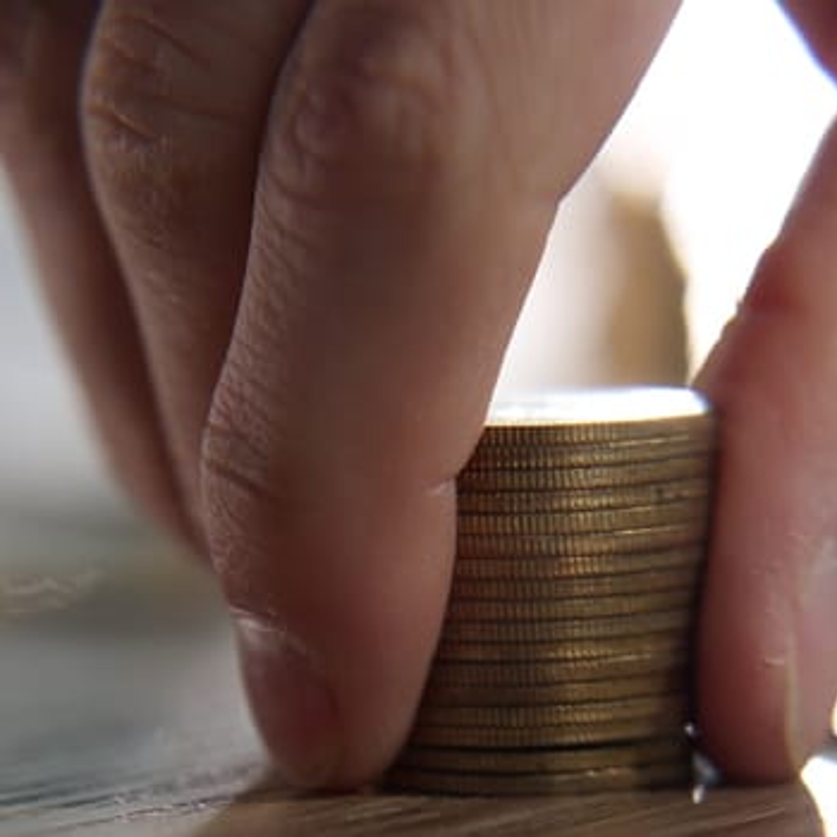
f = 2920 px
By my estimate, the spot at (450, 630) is 21.7 cm from the camera.
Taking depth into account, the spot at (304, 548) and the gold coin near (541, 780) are 2.5 cm apart.
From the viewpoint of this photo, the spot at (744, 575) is 21.9 cm away.
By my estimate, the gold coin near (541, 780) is 21.6 cm from the camera.
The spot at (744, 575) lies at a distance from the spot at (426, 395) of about 3.0 cm.
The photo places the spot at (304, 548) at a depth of 20.9 cm.
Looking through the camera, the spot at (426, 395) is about 20.5 cm away.
